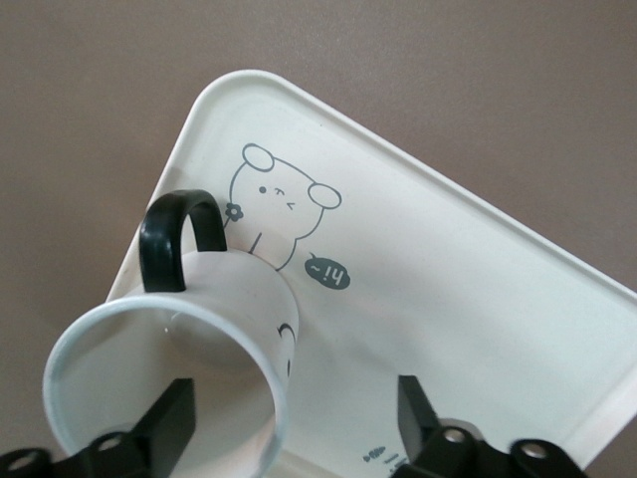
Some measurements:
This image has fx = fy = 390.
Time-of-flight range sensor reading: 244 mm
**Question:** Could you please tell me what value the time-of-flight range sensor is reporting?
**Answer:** The time-of-flight range sensor is reporting 244 mm.

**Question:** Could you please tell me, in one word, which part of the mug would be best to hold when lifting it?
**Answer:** Handle

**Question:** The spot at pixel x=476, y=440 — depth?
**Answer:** Roughly 10.6 cm from the viewpoint.

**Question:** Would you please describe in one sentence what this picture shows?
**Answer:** A white mug with a black handle sits on a white tray decorated with a cartoon bear, on a brownish surface, with black gripper fingers at the bottom edge.

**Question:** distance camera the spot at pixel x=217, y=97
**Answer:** Roughly 19.6 cm from the viewpoint.

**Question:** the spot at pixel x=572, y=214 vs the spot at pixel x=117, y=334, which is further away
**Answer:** the spot at pixel x=572, y=214

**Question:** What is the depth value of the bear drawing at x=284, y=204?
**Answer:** 21.2 cm from the camera.

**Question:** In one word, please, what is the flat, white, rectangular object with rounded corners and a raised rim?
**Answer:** Tray

